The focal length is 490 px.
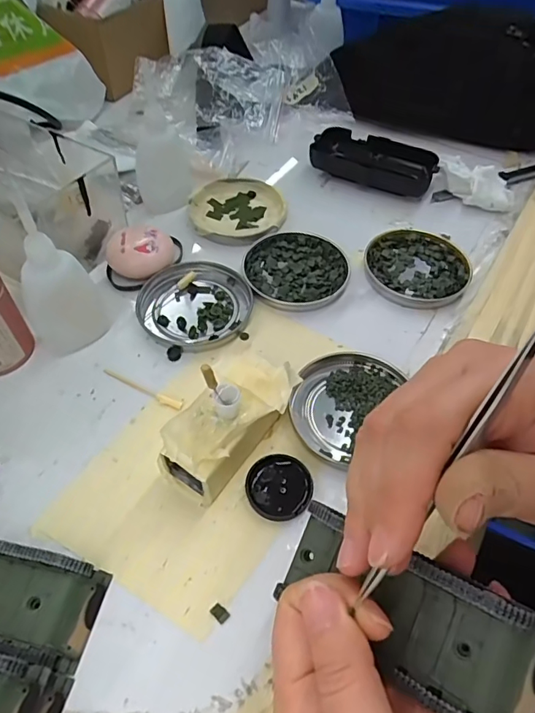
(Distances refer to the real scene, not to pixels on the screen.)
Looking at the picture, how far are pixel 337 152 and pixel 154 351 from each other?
0.28 m

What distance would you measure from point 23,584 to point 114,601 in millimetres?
42

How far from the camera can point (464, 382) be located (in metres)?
0.15

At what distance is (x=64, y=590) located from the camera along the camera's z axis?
230 mm

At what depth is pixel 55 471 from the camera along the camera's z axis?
27.6 cm

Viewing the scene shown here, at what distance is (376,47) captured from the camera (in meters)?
0.57

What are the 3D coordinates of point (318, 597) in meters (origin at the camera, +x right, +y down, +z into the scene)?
(0.017, 0.082, 0.168)

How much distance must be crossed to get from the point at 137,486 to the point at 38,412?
0.08 m

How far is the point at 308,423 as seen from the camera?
0.30 meters

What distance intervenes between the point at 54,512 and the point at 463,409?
21.9cm

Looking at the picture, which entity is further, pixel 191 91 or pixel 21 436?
pixel 191 91

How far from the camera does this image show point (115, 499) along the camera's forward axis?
0.27m

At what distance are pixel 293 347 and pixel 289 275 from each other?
0.07 m

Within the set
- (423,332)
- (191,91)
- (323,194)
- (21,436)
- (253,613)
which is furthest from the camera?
(191,91)

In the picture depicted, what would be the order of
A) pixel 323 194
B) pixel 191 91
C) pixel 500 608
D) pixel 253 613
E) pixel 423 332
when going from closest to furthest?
pixel 500 608 → pixel 253 613 → pixel 423 332 → pixel 323 194 → pixel 191 91

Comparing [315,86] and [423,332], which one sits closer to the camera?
[423,332]

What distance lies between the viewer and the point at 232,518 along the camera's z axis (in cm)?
26.2

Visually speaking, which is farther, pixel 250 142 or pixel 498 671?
pixel 250 142

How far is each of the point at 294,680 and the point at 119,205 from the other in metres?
0.33

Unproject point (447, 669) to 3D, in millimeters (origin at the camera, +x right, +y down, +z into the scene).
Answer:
(63, 109, 172)

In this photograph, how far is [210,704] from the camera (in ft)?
0.70

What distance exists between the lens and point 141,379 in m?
0.32

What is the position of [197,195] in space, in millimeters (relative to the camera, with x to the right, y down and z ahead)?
(-61, -139, 425)
